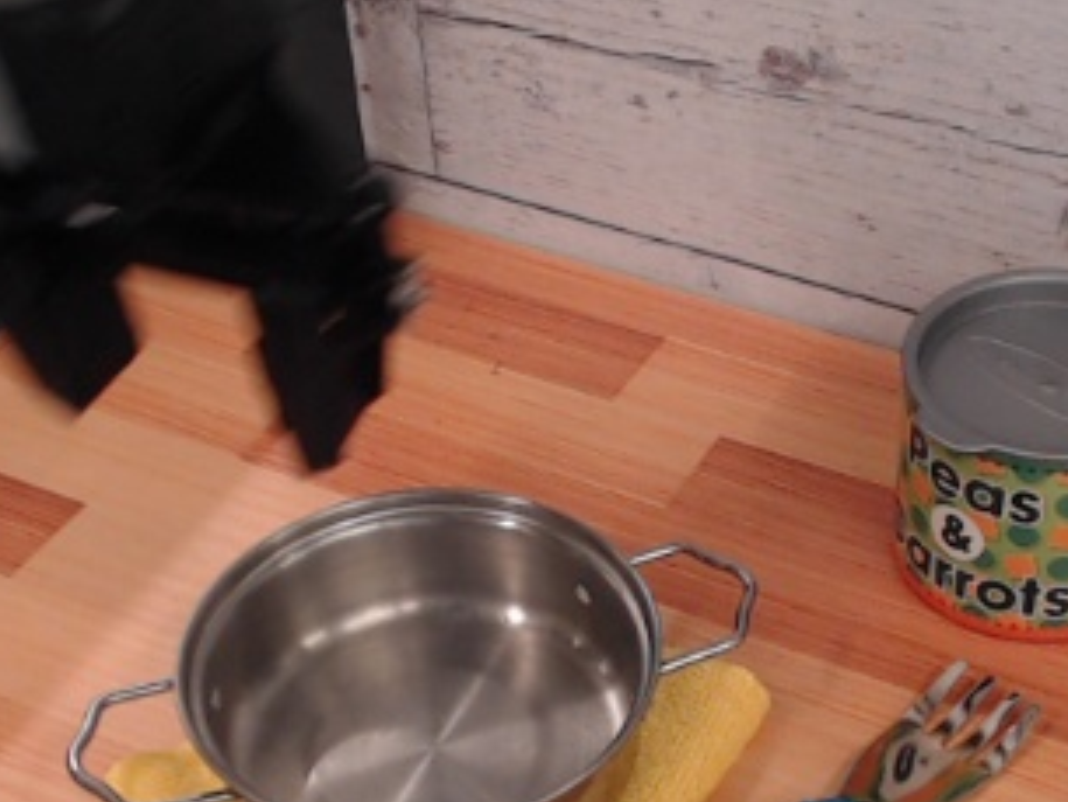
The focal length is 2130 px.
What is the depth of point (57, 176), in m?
0.377
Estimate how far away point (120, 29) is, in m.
0.345
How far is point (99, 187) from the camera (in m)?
0.375
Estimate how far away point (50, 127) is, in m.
0.367
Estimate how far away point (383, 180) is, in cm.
37.1
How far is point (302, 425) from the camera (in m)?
0.406
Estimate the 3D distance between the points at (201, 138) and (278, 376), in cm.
4.5
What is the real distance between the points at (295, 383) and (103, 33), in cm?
7.5
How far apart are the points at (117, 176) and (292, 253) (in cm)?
3.2
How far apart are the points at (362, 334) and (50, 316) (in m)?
0.068
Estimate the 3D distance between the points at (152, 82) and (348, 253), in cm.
4.5
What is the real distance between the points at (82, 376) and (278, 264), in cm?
6.7
